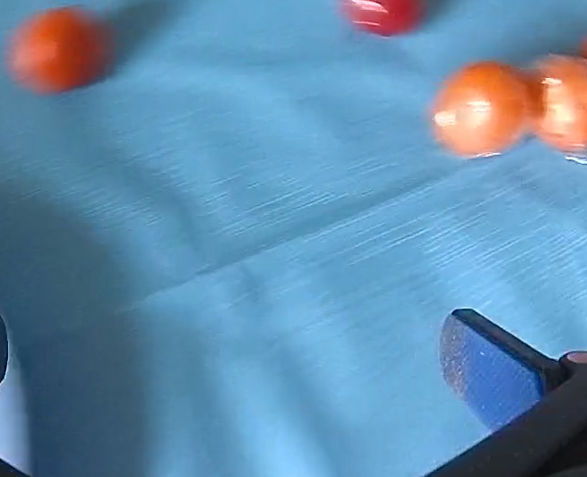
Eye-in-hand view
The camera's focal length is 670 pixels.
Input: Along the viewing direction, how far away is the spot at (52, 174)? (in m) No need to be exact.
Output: 0.26 metres
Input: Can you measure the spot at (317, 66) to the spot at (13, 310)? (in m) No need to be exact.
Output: 0.16 metres
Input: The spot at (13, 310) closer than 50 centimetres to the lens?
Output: Yes
